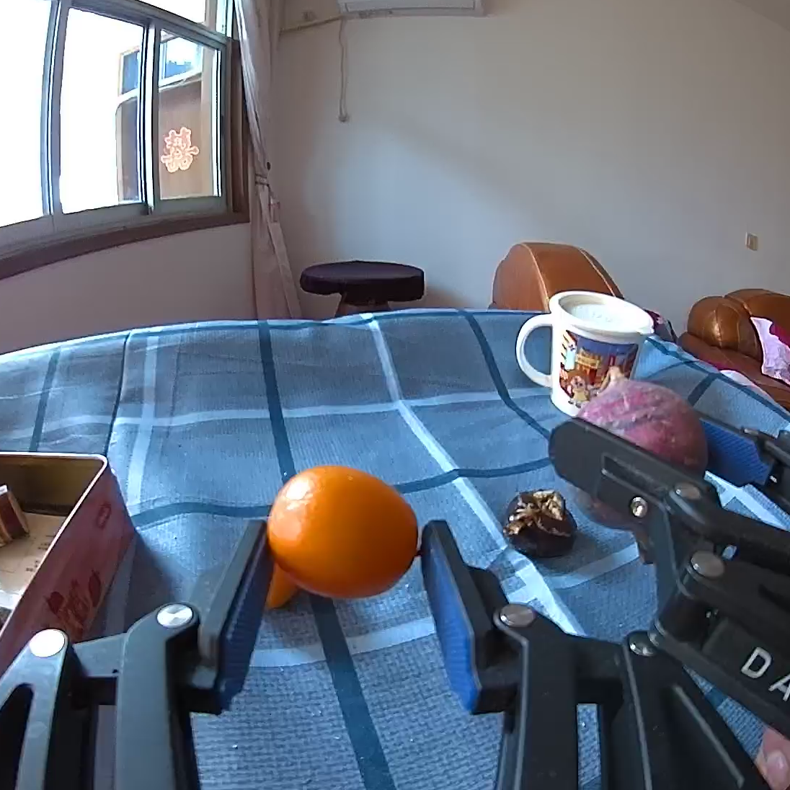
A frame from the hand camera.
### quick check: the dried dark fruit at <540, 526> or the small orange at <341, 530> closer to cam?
the small orange

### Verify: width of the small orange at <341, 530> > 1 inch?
yep

